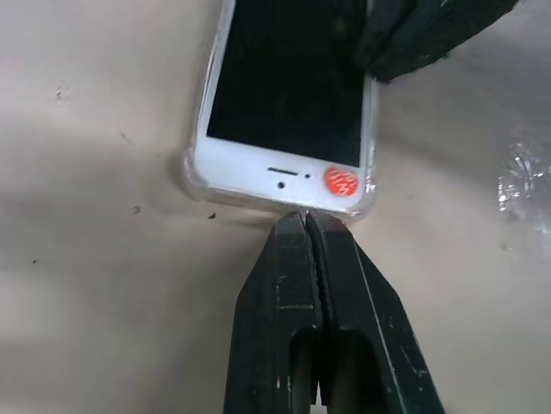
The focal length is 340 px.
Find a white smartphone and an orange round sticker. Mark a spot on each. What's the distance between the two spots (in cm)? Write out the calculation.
White smartphone: pixel (287, 111), depth ≈ 11.0 cm
Orange round sticker: pixel (341, 181), depth ≈ 10.9 cm
Gap in the image plane ≈ 2.8 cm
Depth gap = 11.0 - 10.9 = 0.1 cm
Straight-line distance = sqrt(gap in the image plane^2 + depth gap^2) = sqrt(2.8^2 + 0.1^2) = 2.8 cm
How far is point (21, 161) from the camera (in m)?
0.09
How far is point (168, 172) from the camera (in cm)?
10.2
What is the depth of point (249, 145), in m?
0.10
